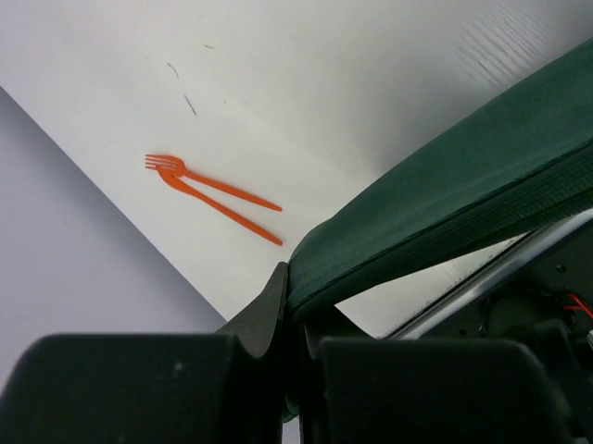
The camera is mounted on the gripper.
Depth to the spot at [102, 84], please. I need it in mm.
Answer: around 440 mm
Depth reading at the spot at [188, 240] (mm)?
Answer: around 464 mm
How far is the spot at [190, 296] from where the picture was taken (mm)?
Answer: around 499 mm
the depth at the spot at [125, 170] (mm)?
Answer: around 472 mm
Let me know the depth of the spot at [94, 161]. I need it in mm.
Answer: around 492 mm
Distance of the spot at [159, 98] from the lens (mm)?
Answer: around 411 mm
